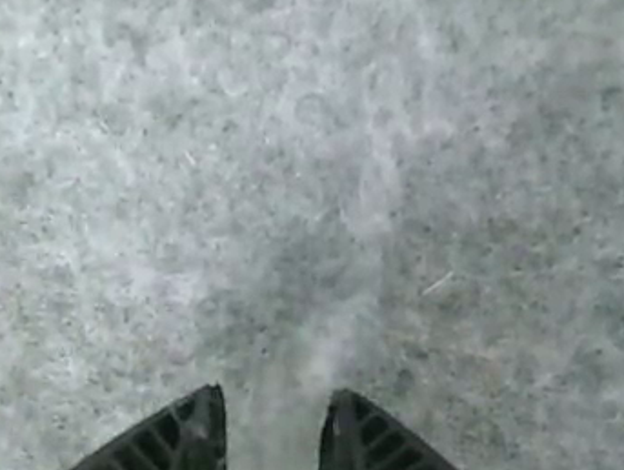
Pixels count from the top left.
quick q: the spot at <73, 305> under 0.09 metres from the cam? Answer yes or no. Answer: no
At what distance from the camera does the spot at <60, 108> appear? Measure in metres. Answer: about 0.140 metres
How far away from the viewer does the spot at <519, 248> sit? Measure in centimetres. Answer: about 13.6 centimetres
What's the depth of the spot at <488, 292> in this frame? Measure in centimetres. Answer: about 13.6 centimetres
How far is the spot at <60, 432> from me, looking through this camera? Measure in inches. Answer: about 5.4 inches
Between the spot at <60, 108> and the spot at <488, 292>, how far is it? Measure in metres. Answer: about 0.078 metres
